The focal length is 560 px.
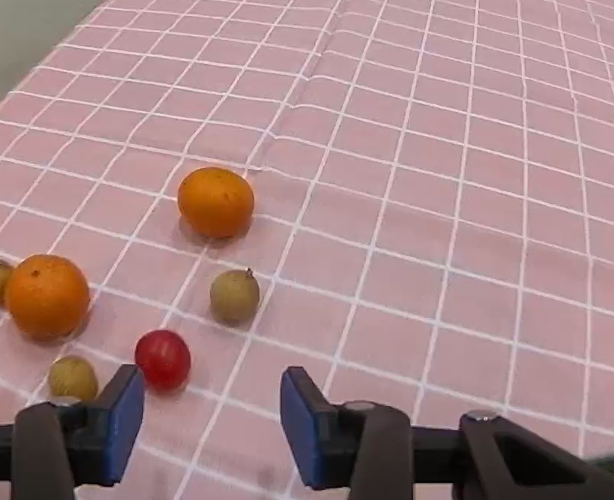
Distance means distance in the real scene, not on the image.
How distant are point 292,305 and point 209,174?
8.9 centimetres

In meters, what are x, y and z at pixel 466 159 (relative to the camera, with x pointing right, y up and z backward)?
(0.115, 0.063, -0.386)

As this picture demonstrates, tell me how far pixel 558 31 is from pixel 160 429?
0.529 meters

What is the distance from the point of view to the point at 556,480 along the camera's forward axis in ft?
0.243

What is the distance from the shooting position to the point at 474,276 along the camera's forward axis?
1.060 feet

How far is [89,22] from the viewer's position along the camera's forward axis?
1.665 feet

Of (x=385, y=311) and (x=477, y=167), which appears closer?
(x=385, y=311)

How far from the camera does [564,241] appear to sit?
342 millimetres

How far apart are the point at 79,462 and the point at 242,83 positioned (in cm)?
38.2

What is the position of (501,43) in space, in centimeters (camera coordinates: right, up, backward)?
(19.1, 19.3, -49.0)

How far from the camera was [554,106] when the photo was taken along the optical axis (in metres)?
0.433

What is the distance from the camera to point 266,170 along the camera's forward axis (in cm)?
36.9

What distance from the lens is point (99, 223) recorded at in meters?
0.340

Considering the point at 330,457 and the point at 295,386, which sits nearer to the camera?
the point at 330,457

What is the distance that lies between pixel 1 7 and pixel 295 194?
1.564 ft

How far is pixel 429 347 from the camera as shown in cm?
29.3

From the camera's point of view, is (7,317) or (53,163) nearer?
(7,317)
